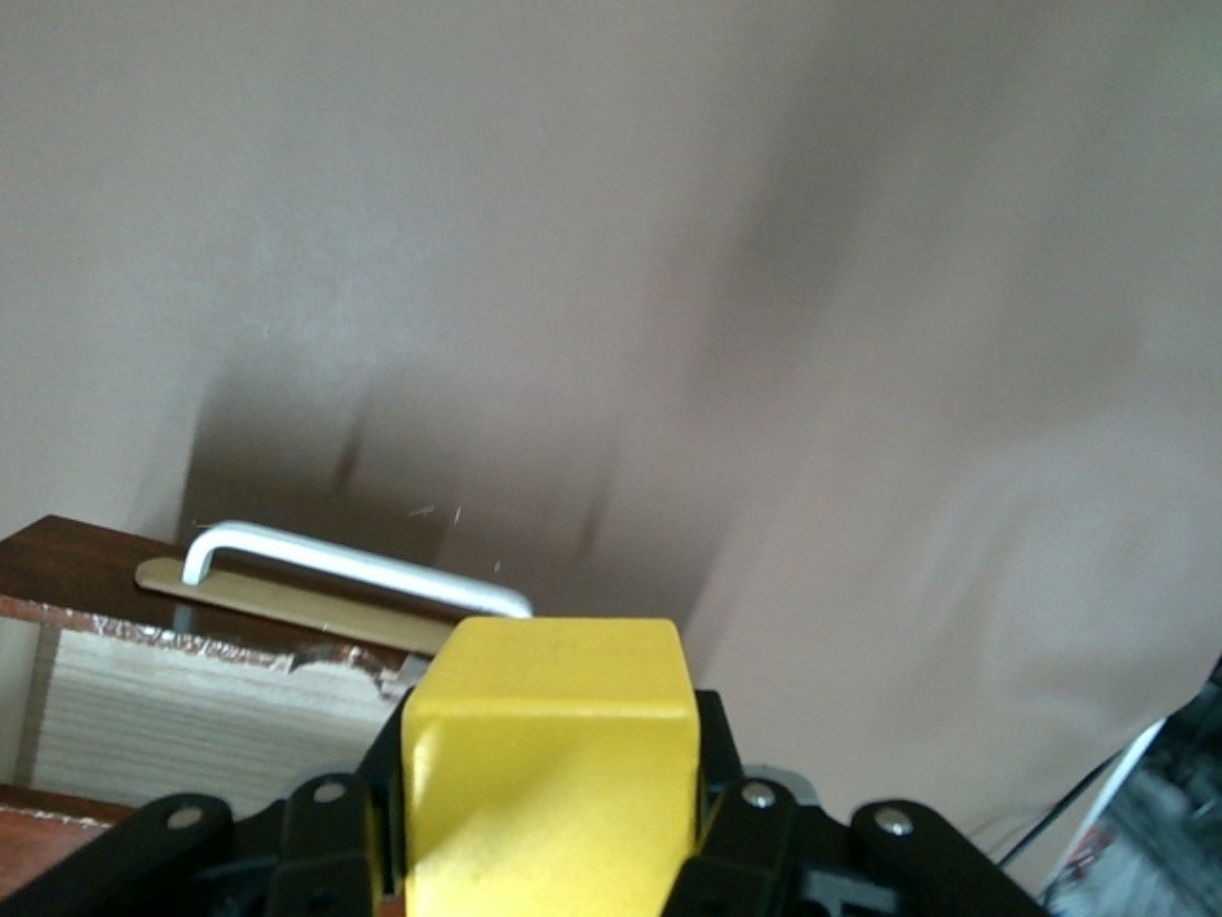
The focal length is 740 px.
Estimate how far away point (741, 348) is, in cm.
49.9
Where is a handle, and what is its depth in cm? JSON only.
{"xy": [430, 583], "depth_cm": 36.5}
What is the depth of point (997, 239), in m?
0.494
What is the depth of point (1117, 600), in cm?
60.3
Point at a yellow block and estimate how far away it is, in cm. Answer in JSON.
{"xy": [554, 726], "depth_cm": 13.0}
